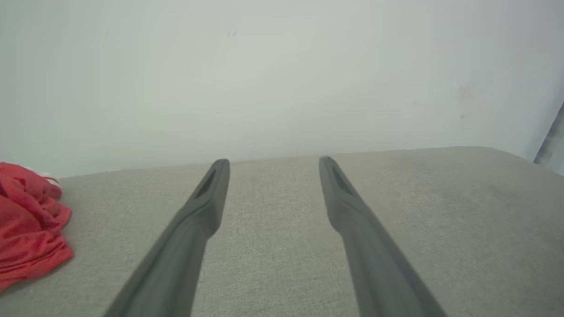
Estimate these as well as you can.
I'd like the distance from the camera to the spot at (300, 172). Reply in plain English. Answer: 16.4 in.
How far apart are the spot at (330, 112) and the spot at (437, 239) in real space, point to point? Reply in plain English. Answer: Roughly 17.0 in.
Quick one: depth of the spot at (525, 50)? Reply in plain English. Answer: Roughly 26.5 in from the viewpoint.
